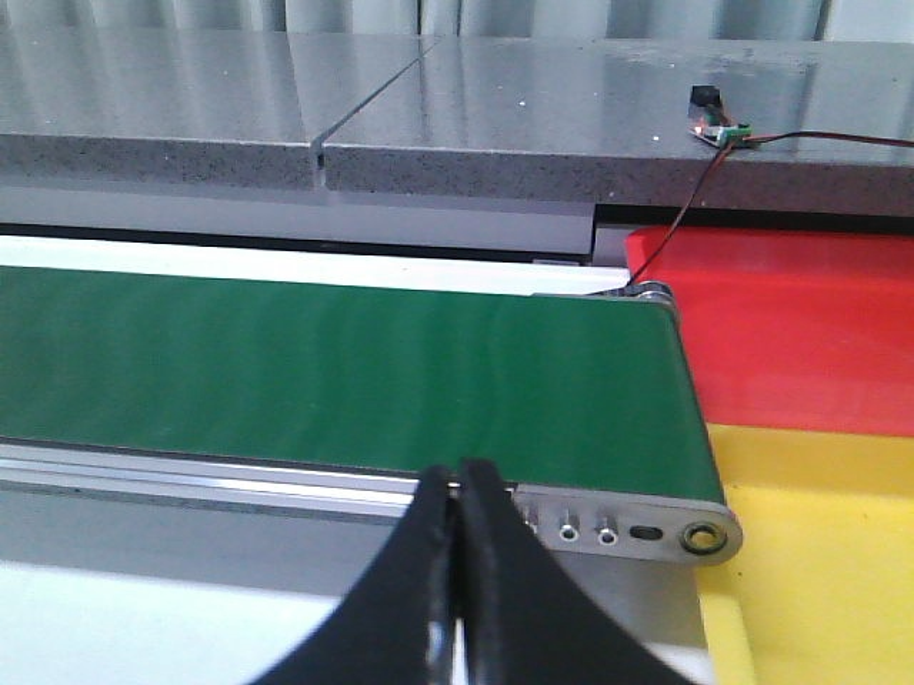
Rotate the picture 90 degrees clockwise: which edge, top or bottom, is the red plastic tray at (797, 320) now closer to? Bottom
To slide the red plastic tray at (797, 320) away from the centre of the photo, which side of it should I push, right or left? Left
